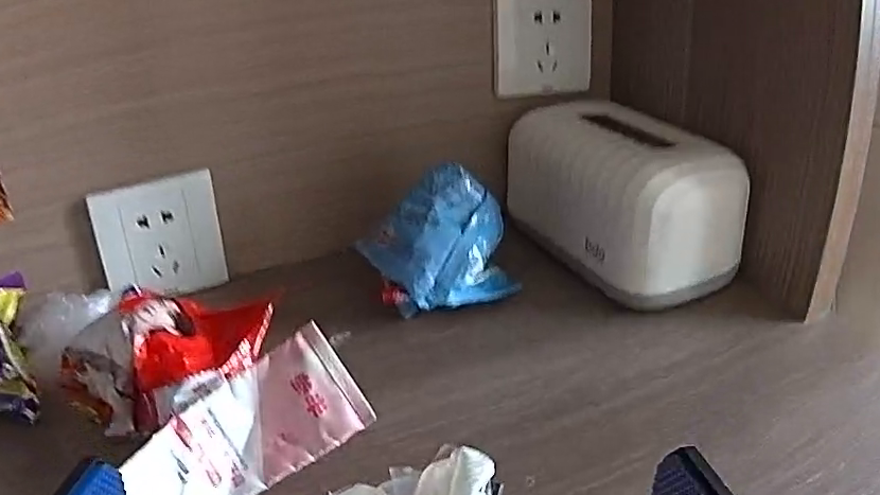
the blue snack bag est. width:
78mm
viewer distance to the blue snack bag:
374mm
the cream ribbed toaster-like box camera distance:
360mm
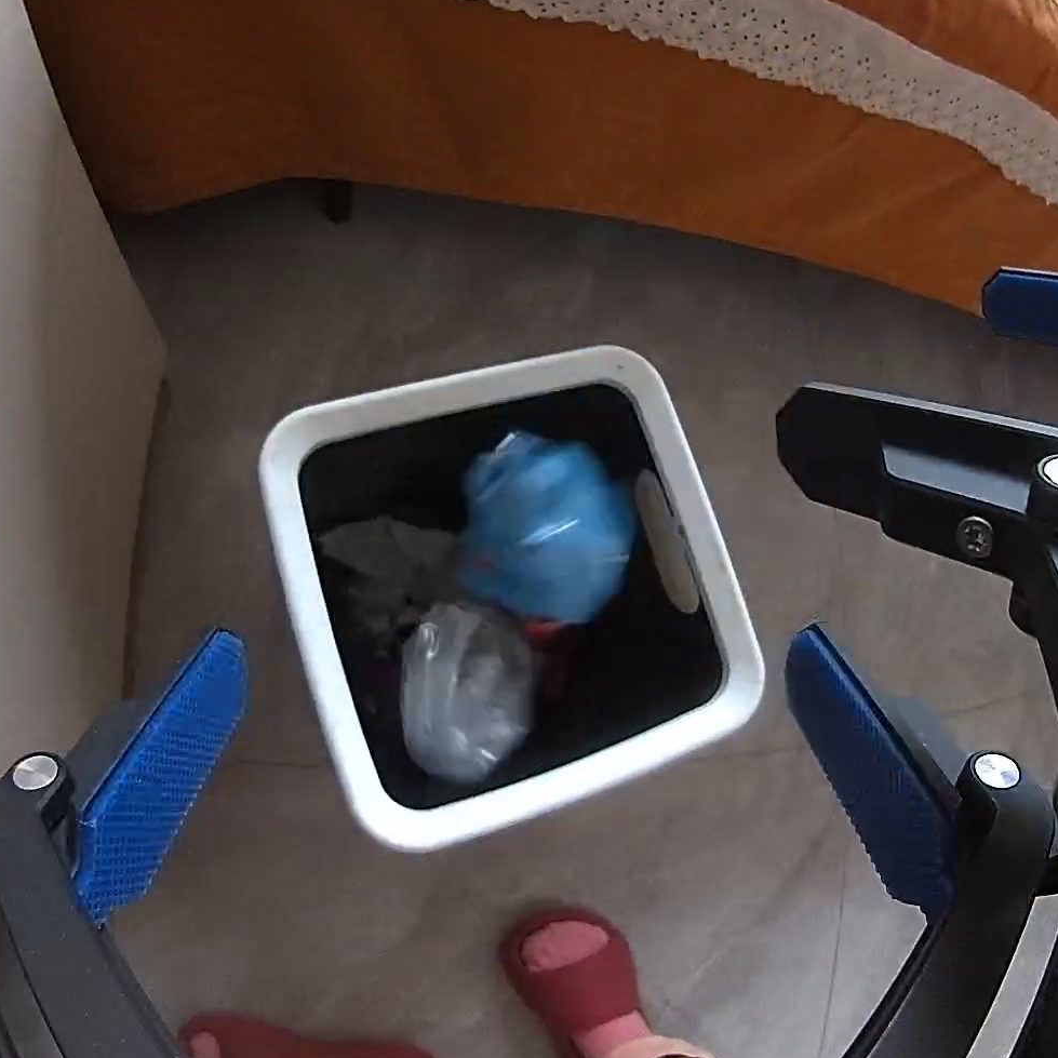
viewer distance to the white square trash bin:
363mm
the blue snack bag camera distance:
312mm
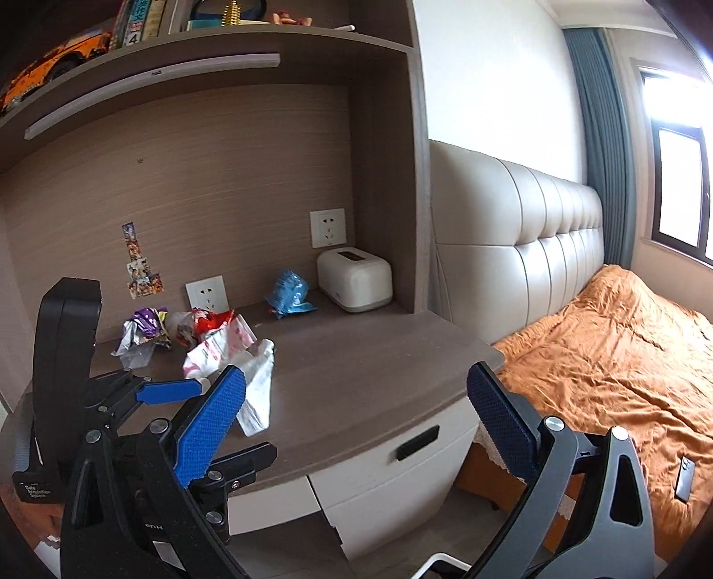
viewer distance to the toaster:
508mm
the wall socket at (328,224) camera distance:
624mm
